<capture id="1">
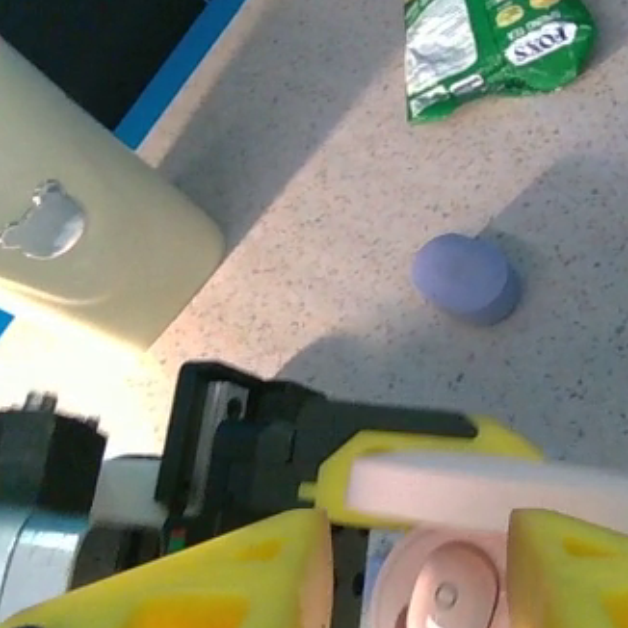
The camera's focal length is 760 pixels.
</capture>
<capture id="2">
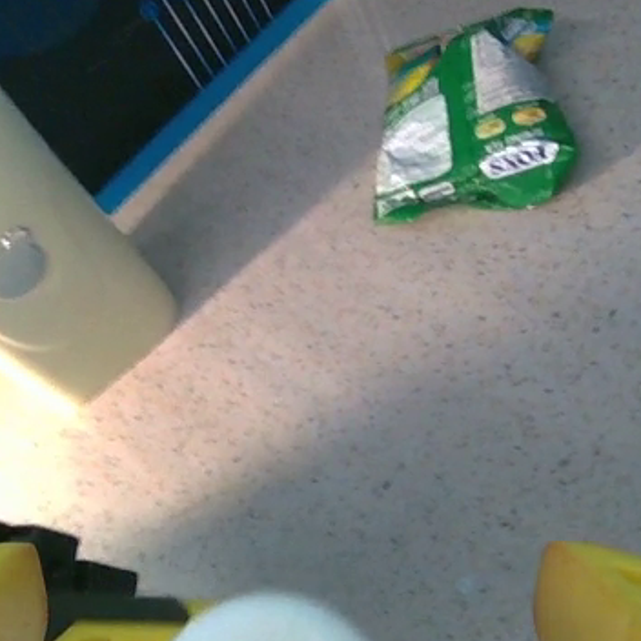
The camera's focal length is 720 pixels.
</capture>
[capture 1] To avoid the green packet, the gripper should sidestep left.
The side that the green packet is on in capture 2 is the right.
